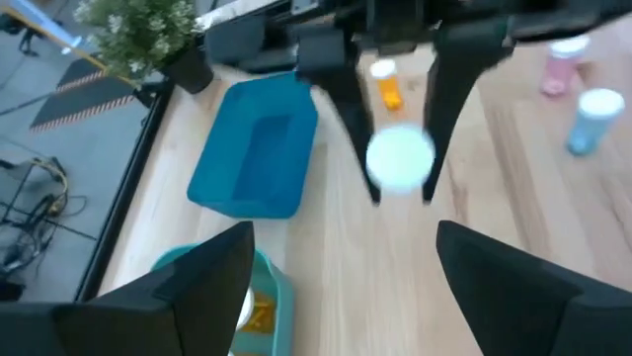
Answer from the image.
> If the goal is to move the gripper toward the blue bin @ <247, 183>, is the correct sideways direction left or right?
left
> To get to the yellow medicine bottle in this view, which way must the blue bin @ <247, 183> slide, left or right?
right
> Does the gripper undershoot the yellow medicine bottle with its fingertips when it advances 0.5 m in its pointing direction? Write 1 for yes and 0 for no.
0
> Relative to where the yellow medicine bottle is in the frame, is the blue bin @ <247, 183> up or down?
down
